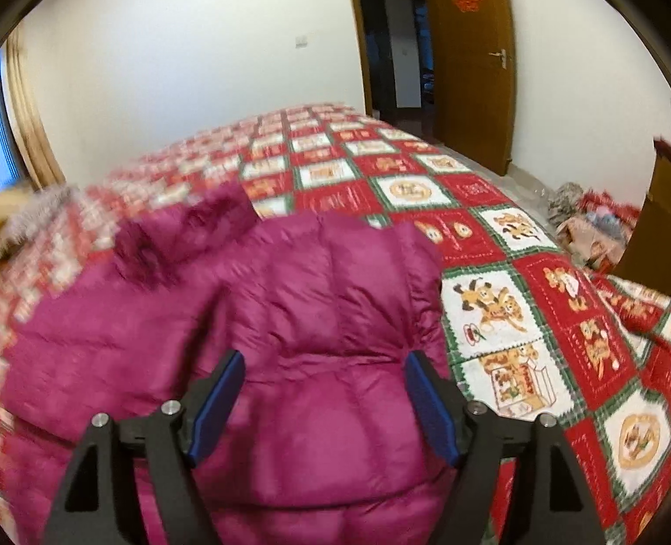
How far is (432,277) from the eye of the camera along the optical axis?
6.44 inches

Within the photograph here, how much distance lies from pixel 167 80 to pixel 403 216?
2124mm

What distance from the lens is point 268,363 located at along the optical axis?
15.1 centimetres

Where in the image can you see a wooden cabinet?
[654, 213]

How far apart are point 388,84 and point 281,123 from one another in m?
3.255

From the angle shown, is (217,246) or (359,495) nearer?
(359,495)

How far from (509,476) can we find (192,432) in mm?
155

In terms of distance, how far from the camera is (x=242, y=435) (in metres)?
0.119

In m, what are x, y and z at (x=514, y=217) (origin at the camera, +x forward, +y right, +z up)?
(0.261, 0.211, 0.067)

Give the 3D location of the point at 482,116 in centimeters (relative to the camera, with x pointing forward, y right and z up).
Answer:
(164.4, 118.7, 126.1)

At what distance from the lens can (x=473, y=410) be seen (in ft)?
0.225

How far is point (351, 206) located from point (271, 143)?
393mm

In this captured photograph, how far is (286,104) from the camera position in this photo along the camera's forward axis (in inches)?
68.46

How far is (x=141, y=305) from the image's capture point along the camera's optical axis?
0.673 feet

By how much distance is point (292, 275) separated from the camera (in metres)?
0.184

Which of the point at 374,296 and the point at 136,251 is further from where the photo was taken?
the point at 136,251

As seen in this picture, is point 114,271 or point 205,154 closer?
point 114,271

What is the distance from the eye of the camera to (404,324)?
15.2 centimetres
